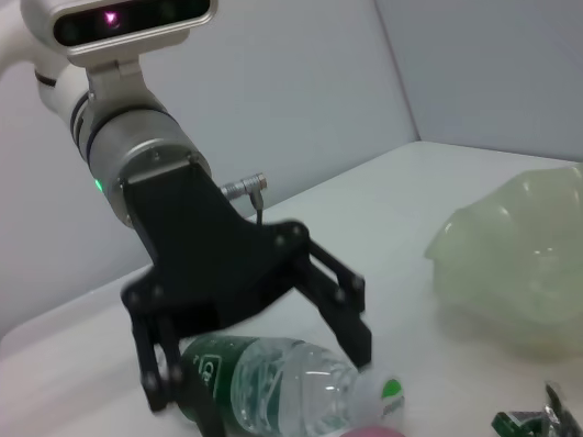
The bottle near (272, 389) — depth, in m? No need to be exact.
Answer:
approximately 0.40 m
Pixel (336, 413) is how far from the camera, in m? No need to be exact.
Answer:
approximately 0.38 m
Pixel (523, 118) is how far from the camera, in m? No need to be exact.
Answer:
approximately 0.71 m
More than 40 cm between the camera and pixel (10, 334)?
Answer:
yes
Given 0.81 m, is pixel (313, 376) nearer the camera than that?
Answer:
yes
